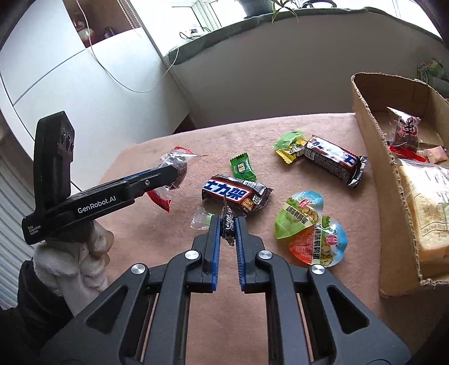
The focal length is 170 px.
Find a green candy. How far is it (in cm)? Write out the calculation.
Pixel: (242, 166)
Edge pixels: (233, 173), (251, 166)
Span in the image = √((251 − 233)² + (173 − 166)²) = 19 px
Real span ≈ 2.3 cm
Distance from the camera = focal length × real span ÷ span in the image = 170 × 2.3 ÷ 19 = 20.6 cm
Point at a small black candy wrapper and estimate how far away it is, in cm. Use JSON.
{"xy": [228, 224], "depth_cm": 11.2}
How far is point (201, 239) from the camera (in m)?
0.095
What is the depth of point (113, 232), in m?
0.236
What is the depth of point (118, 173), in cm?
37.4
